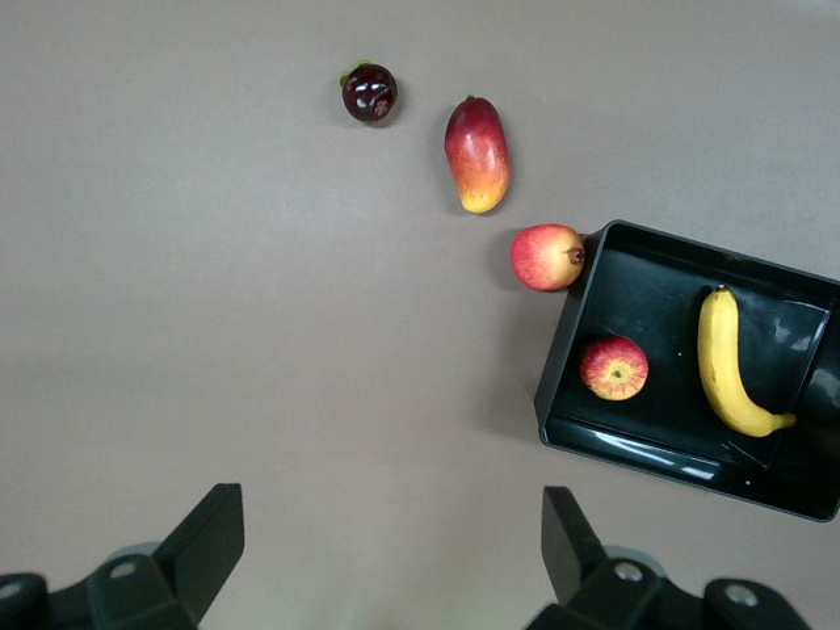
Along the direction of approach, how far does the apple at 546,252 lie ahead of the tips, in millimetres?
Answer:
It's 380 millimetres.
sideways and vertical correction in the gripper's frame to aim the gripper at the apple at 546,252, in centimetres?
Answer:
Go 13.8 centimetres to the right and 10.1 centimetres up.
